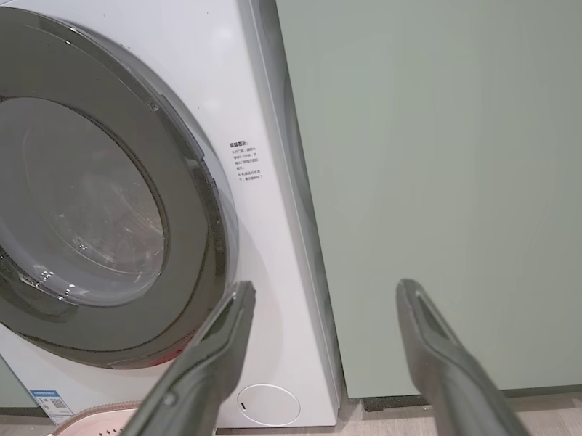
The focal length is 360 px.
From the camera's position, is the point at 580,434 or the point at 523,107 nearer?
the point at 523,107

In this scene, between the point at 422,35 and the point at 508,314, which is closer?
the point at 422,35

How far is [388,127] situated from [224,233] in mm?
240

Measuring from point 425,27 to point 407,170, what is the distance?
0.510ft

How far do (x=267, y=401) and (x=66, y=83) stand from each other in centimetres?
56.0

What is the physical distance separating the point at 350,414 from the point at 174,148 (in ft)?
1.950

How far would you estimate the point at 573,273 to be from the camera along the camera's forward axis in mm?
459

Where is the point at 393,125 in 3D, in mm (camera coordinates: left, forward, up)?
(-124, 435, 110)

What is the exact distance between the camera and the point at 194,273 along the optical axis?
493 mm

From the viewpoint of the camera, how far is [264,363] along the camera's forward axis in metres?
0.588

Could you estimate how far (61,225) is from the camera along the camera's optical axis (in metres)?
0.597

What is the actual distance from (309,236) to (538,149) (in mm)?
313

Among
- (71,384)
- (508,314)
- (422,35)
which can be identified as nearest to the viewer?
(422,35)

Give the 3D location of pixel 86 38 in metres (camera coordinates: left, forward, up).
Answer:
(0.209, 0.403, 0.183)

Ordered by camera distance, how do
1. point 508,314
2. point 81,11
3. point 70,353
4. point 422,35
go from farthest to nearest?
point 70,353 > point 508,314 > point 81,11 > point 422,35

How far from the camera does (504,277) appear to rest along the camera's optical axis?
0.478m

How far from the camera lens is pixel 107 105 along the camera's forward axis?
44.0 cm

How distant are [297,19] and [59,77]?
0.895ft

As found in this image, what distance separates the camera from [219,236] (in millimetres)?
462

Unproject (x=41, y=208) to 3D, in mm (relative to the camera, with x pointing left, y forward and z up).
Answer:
(386, 589, 13)

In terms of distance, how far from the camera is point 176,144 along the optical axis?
431 mm

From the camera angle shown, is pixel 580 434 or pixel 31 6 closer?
pixel 31 6

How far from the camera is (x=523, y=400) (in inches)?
24.06
